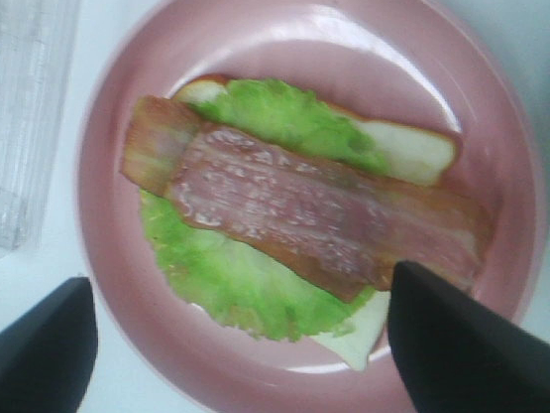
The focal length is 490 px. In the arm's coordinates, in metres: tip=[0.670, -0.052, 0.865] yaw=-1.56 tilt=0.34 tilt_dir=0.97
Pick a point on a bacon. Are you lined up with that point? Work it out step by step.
Bacon: pixel (339, 223)
Spot straight below the gripper: (288, 214)
Gap right in the image ≈ 0.022 m
Gap up in the image ≈ -0.002 m
Image right, in the arm's axes = (cos(yaw), sin(yaw)) = (cos(-1.56), sin(-1.56)) = (0.011, -1.000)
Image up, in the arm's axes = (-sin(yaw), cos(yaw)) = (1.000, 0.011)
Move = gap right * image right + gap up * image up = 0.022 * (0.011, -1.000) + (-0.002) * (1.000, 0.011) = (-0.002, -0.022) m
Goal = tip + move = (0.670, -0.052) + (-0.002, -0.022) = (0.668, -0.074) m
Distance to move = sqrt((-0.002)^2 + (-0.022)^2) = 0.022 m
Lined up (within 0.02 m)? 0.022 >= 0.02, so no
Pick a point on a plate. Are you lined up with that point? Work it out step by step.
Plate: pixel (330, 26)
Spot straight below the gripper: (288, 214)
Gap right in the image ≈ 0.012 m
Gap up in the image ≈ 0.080 m
Image right, in the arm's axes = (cos(yaw), sin(yaw)) = (cos(-1.56), sin(-1.56)) = (0.011, -1.000)
Image up, in the arm's axes = (-sin(yaw), cos(yaw)) = (1.000, 0.011)
Move = gap right * image right + gap up * image up = 0.012 * (0.011, -1.000) + 0.080 * (1.000, 0.011) = (0.080, -0.011) m
Goal = tip + move = (0.670, -0.052) + (0.080, -0.011) = (0.750, -0.063) m
Distance to move = sqrt(0.080^2 + (-0.011)^2) = 0.081 m
Lined up (within 0.02 m)? 0.081 >= 0.02, so no
